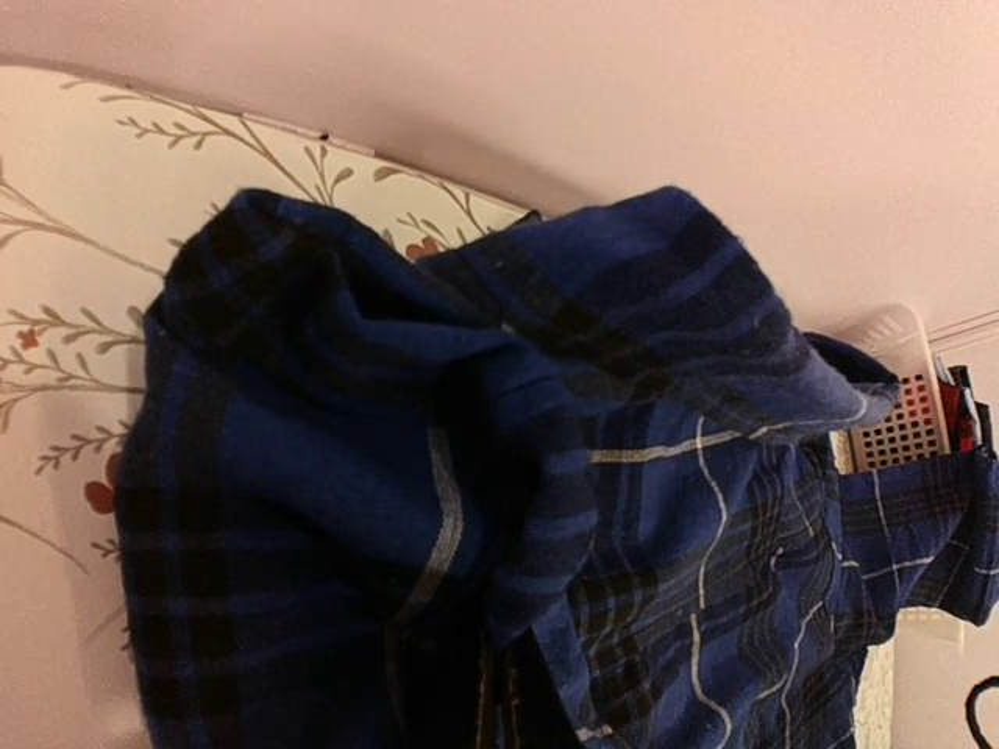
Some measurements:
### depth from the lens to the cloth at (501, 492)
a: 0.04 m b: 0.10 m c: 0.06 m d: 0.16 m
b: 0.10 m

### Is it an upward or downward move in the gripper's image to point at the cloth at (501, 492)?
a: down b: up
b: up

